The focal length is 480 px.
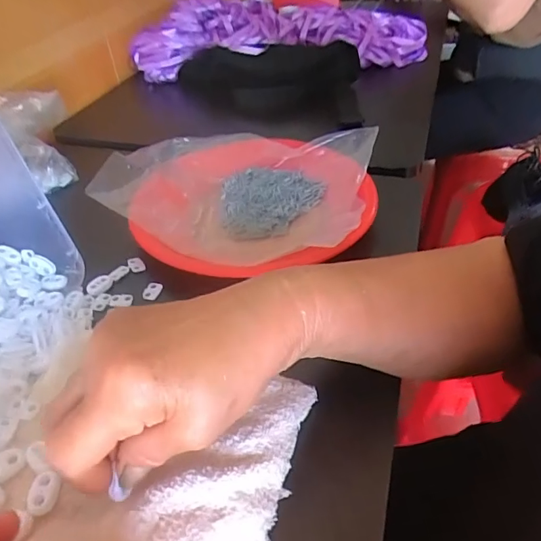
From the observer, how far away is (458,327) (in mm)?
284

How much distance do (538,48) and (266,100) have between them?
0.811 meters

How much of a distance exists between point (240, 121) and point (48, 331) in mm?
461

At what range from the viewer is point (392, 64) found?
80.4cm

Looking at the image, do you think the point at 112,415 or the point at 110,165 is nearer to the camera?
the point at 112,415

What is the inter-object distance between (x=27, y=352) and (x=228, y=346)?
0.632 feet

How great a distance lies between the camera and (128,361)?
195 millimetres

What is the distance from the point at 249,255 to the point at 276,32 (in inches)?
20.26

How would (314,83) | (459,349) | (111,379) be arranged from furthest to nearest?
(314,83), (459,349), (111,379)

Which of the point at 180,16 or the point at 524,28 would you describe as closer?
the point at 180,16

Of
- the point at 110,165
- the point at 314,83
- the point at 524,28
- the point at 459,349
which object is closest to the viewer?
the point at 459,349

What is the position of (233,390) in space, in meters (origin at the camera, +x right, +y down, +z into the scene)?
(-0.016, 0.053, 0.213)

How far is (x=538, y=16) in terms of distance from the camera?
0.976 m

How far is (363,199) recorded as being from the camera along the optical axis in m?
0.449

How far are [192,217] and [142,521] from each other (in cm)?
27.1

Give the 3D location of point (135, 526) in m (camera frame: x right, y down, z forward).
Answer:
(-0.067, 0.128, 0.240)

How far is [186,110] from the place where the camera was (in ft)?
2.506

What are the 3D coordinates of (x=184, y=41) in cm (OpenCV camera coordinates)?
(-13.3, -35.6, 74.5)

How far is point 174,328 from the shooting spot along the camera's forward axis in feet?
0.710

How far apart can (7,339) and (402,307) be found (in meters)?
0.268

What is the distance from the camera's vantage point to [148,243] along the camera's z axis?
16.22 inches

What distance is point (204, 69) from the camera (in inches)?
29.47

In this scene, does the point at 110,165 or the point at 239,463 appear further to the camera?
the point at 110,165
